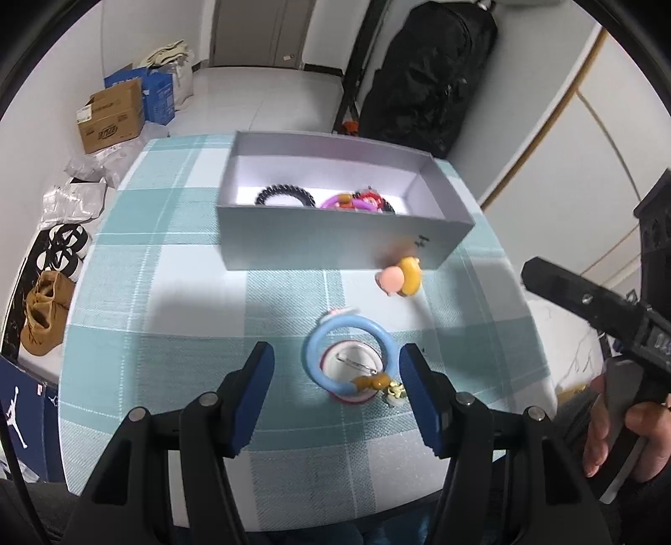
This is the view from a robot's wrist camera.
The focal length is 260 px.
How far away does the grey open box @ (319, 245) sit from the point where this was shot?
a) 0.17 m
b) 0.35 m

a

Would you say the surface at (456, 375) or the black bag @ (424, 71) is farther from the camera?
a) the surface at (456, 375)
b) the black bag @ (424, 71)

b

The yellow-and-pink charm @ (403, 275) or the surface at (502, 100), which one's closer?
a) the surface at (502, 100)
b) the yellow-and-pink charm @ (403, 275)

b

